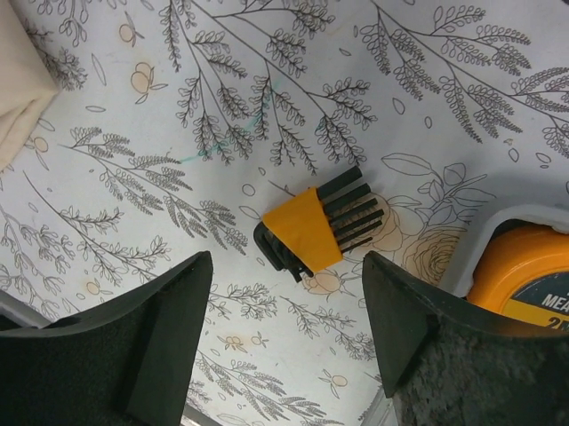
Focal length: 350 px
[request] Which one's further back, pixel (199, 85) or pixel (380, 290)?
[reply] pixel (199, 85)
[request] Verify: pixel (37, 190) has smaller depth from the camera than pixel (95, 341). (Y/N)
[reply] N
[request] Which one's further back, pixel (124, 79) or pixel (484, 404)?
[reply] pixel (124, 79)
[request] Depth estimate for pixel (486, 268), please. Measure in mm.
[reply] 128 millimetres
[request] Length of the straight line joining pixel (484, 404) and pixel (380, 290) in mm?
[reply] 60 millimetres
